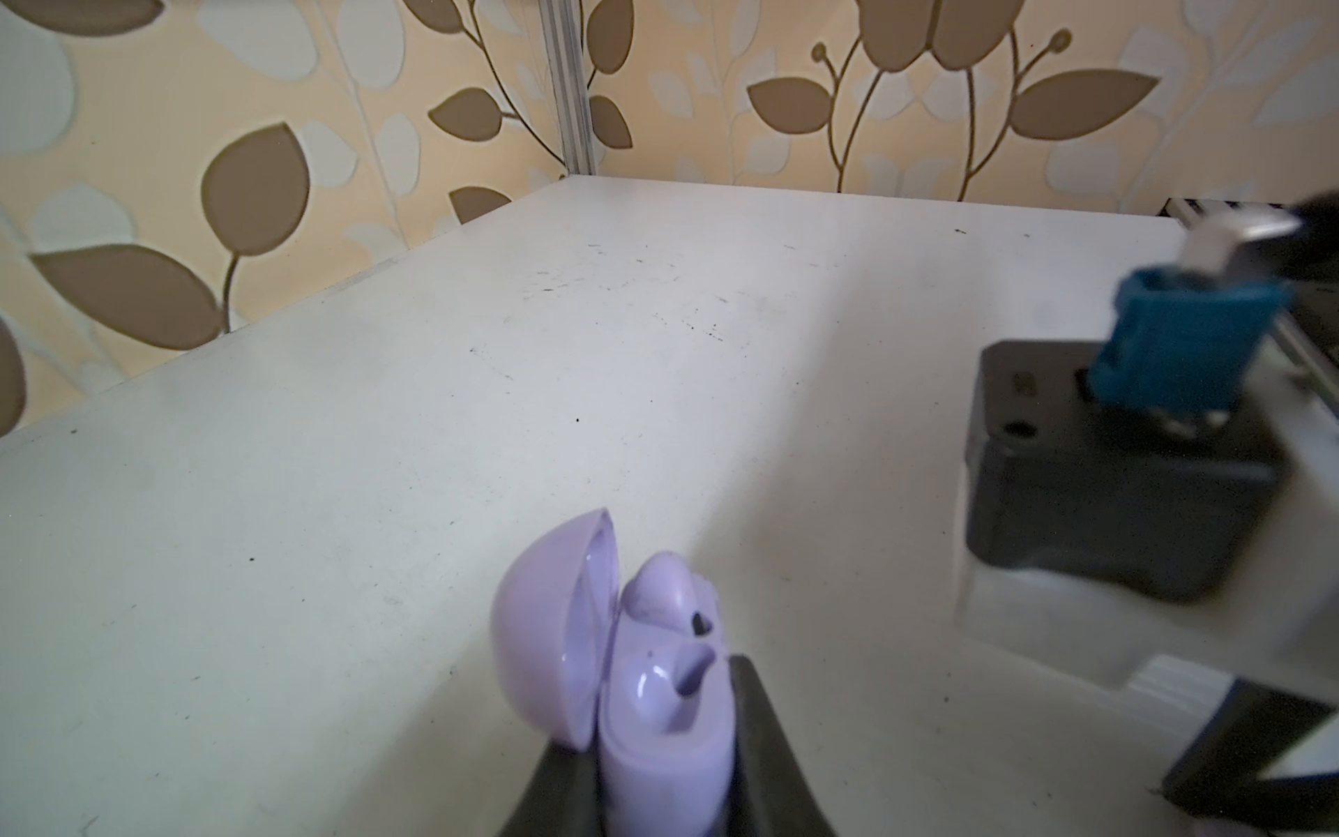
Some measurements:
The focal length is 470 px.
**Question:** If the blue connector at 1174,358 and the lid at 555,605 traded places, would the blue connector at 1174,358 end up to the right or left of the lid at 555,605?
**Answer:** left

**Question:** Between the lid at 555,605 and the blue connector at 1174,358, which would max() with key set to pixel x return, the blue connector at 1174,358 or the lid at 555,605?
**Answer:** the blue connector

